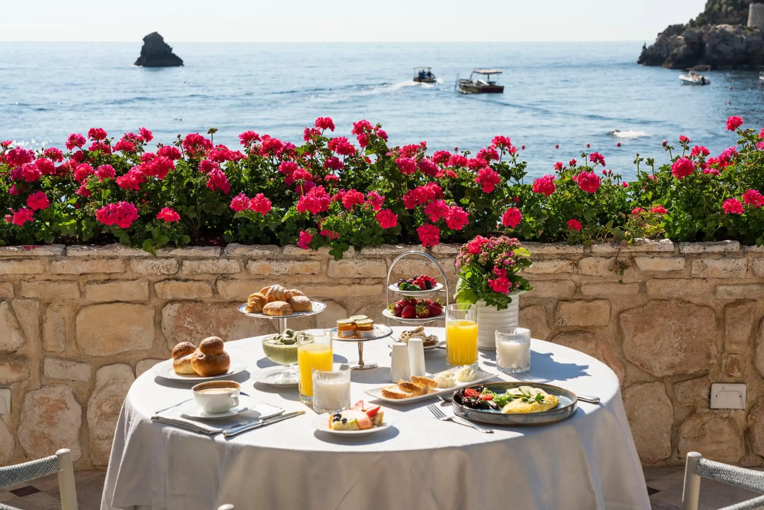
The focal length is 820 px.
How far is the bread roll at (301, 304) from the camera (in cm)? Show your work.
Endpoints: (288, 302), (312, 302)
Real size ≈ 6.9 cm
Size in the image = 312 - 288 = 24 px
Depth = focal length * real size / size in the image = 820 * 6.9 / 24 = 235.8 cm
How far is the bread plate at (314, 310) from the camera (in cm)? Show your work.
Endpoints: (237, 310), (327, 305)
Real size ≈ 26.7 cm
Size in the image = sqrt((327 - 237)^2 + (310 - 305)^2) = 90 px
Depth = focal length * real size / size in the image = 820 * 26.7 / 90 = 243.3 cm
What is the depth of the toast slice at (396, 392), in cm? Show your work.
Endpoints: (380, 389), (411, 397)
Real size ≈ 7.8 cm
Size in the image = sqrt((411 - 380)^2 + (397 - 389)^2) = 32 px
Depth = focal length * real size / size in the image = 820 * 7.8 / 32 = 199.9 cm
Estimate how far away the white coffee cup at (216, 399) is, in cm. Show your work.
Endpoints: (192, 391), (240, 391)
Real size ≈ 11.1 cm
Size in the image = 240 - 192 = 48 px
Depth = focal length * real size / size in the image = 820 * 11.1 / 48 = 189.6 cm
